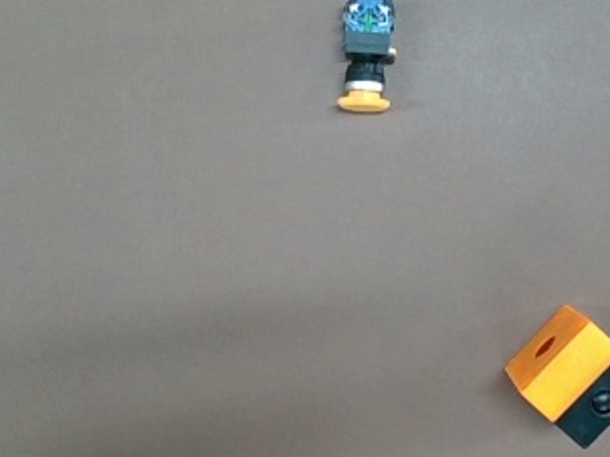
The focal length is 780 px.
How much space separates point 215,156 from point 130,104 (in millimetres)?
75

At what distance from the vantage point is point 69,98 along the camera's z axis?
624mm

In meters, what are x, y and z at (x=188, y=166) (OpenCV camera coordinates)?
(-0.089, -0.046, 0.621)

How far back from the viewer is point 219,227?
62.3cm

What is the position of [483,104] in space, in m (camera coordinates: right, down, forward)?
(0.136, -0.094, 0.597)

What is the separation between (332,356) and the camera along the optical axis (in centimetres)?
62.4

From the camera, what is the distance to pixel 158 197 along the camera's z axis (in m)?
0.625

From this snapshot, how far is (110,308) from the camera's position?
0.636 meters

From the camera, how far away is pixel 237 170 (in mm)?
618

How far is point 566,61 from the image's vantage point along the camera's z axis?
58.9cm

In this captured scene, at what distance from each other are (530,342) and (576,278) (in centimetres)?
6.3

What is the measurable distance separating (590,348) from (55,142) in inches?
17.00

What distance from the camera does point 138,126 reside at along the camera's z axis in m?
0.621

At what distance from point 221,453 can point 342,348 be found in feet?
0.443

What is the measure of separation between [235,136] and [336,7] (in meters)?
0.122

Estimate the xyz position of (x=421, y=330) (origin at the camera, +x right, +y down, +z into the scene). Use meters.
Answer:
(0.093, 0.082, 0.616)

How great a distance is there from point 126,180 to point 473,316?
0.292 m

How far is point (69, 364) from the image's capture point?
0.643 m
